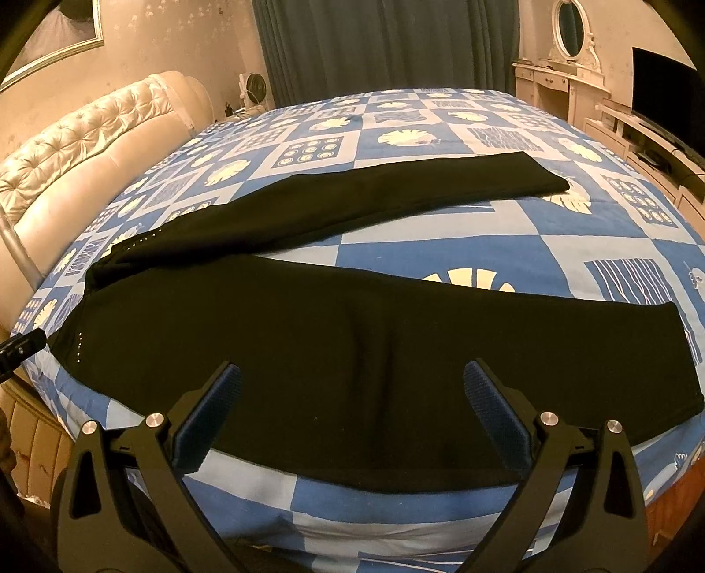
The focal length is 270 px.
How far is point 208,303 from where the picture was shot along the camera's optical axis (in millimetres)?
246

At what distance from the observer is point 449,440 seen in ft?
0.434

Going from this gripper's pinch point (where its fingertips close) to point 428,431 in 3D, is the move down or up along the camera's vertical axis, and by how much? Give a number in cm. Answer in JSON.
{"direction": "down", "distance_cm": 5.0}

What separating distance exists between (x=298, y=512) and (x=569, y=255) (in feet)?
1.062

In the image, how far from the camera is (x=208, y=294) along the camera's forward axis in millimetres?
254

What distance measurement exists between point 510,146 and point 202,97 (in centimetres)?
188.7

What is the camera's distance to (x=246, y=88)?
1932mm

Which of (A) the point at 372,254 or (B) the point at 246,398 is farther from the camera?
(A) the point at 372,254

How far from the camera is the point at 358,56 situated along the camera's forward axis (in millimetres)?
1992

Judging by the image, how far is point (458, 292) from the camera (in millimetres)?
209

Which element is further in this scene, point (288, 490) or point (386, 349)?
point (386, 349)

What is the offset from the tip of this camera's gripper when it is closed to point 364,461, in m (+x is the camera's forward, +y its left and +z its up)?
(0.004, -0.006, -0.065)

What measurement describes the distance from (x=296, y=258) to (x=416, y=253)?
0.123 meters

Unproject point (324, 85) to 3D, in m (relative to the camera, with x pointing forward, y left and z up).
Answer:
(2.238, 0.299, 2.051)

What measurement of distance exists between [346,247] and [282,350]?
131 millimetres

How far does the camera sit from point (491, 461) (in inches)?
4.59

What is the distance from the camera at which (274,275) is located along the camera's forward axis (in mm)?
258

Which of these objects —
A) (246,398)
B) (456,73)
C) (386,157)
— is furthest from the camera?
(456,73)

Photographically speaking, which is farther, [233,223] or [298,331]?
[233,223]

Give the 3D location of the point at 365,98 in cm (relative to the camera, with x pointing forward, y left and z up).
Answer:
(109.0, -6.2, 90.5)

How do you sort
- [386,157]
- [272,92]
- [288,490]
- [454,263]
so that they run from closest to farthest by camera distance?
[288,490] < [454,263] < [386,157] < [272,92]

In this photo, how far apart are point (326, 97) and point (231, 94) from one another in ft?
3.213

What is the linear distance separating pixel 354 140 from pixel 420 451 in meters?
0.600

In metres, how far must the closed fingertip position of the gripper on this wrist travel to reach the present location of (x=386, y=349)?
0.060

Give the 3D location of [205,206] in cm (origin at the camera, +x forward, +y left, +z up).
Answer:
(45.2, 28.3, 15.2)

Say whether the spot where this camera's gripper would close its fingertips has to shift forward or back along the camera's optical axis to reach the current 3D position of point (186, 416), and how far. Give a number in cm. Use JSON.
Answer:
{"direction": "back", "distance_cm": 6.2}

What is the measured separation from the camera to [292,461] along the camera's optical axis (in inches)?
5.44
